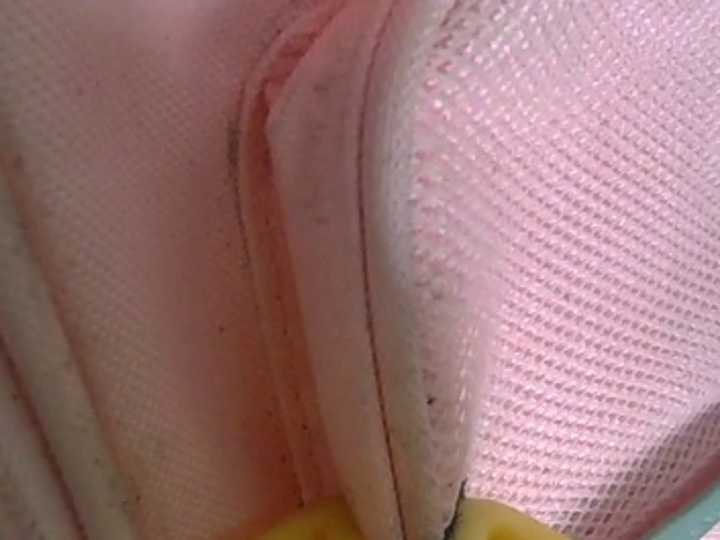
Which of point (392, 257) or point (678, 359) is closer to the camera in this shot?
point (392, 257)

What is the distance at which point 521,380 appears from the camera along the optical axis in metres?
0.095

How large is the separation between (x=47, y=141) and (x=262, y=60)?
2.5cm

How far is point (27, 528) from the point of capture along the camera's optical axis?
81 millimetres

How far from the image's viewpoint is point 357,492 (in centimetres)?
8.4

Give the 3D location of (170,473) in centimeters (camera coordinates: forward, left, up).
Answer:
(8.4, 2.0, -2.1)

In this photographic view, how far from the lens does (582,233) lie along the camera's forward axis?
0.097m

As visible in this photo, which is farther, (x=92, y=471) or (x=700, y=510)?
(x=700, y=510)

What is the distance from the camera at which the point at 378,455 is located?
82mm

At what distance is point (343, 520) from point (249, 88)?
4.8cm

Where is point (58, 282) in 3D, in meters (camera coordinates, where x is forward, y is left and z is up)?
(0.077, 0.029, -0.001)

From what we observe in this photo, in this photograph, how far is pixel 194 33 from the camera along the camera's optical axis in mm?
83

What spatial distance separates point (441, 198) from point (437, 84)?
11 mm

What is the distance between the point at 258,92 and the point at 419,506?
0.154ft

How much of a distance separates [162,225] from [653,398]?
73 mm

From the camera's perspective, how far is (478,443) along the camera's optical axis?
0.296 ft

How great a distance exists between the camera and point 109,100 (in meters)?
0.077

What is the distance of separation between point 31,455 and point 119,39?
0.042m

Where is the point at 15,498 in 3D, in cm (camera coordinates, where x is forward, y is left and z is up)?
(8.0, 3.4, -2.2)

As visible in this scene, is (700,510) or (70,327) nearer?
(70,327)

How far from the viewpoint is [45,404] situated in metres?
0.078
